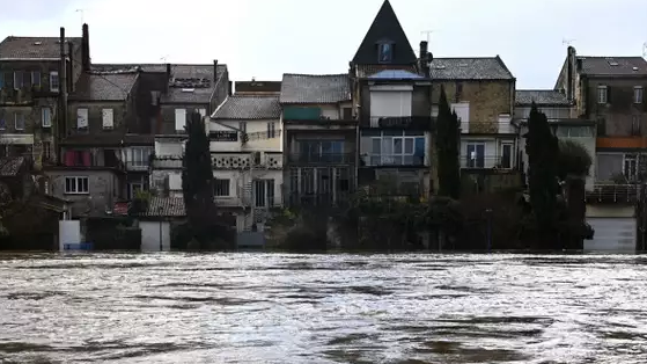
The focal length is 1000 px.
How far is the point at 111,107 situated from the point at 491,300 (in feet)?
189

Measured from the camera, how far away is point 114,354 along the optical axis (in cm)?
1207

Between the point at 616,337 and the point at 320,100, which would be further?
the point at 320,100

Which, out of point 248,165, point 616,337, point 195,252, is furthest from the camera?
point 248,165

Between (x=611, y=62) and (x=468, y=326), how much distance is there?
63493 mm

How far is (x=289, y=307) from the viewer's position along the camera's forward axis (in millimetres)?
17971

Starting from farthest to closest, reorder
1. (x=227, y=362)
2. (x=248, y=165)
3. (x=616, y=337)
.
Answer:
(x=248, y=165), (x=616, y=337), (x=227, y=362)

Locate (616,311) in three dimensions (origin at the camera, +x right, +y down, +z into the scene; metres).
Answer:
(5.10, 2.25, 17.41)

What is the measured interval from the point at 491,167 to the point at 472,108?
5.29 m

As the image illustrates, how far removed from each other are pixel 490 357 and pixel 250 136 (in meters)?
57.5

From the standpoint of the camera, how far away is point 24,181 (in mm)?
63107

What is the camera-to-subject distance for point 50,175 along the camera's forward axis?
216 feet

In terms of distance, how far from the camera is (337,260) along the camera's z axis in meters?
39.3

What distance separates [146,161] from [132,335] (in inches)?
2270

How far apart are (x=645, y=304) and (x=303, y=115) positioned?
50.5 m

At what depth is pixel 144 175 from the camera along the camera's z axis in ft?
231

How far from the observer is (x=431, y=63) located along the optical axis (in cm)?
7206

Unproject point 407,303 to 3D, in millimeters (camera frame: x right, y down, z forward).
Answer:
(1599, 2289, 18886)

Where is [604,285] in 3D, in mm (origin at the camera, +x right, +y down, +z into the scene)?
(6633, 2443, 23583)

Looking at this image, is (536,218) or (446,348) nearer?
(446,348)

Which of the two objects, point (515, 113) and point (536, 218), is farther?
point (515, 113)

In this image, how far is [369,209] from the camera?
2214 inches

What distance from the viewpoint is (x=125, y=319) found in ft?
52.6
